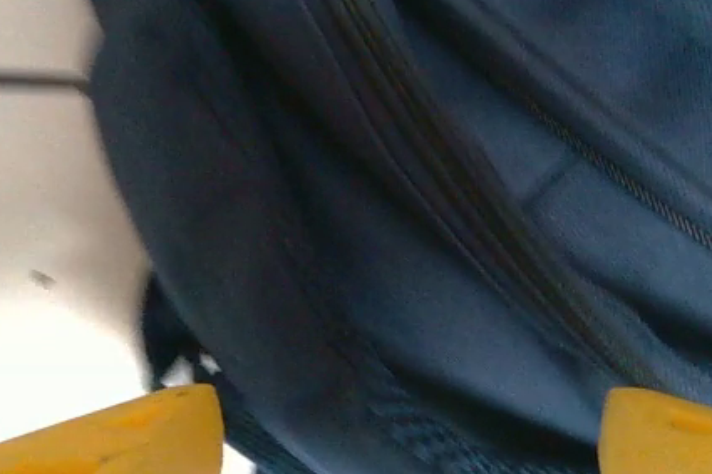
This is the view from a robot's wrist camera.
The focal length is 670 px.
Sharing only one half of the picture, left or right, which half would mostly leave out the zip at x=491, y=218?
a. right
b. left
b. left
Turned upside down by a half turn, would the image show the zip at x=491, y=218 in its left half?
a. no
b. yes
b. yes
